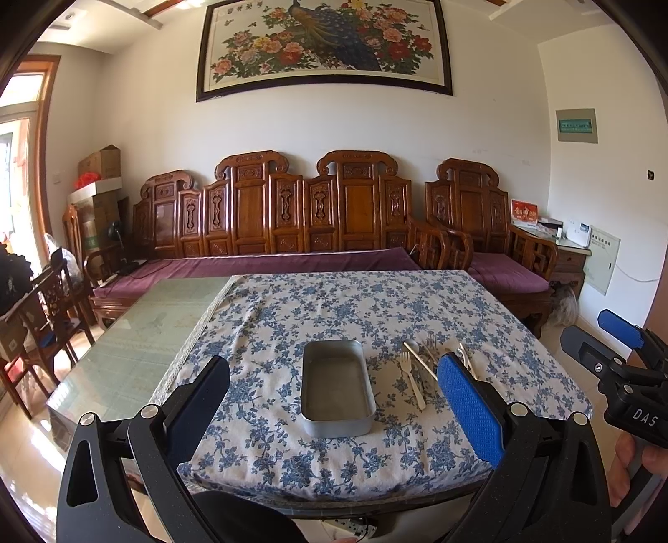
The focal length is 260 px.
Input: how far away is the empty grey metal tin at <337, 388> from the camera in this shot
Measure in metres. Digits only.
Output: 0.485
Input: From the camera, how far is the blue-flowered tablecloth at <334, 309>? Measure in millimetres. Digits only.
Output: 769
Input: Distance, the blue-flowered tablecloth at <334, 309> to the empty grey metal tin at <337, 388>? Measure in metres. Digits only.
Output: 0.314
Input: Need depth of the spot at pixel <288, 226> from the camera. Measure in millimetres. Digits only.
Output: 1609
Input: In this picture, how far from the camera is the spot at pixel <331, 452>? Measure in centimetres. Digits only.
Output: 35.2
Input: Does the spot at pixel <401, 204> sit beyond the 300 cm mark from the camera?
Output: No
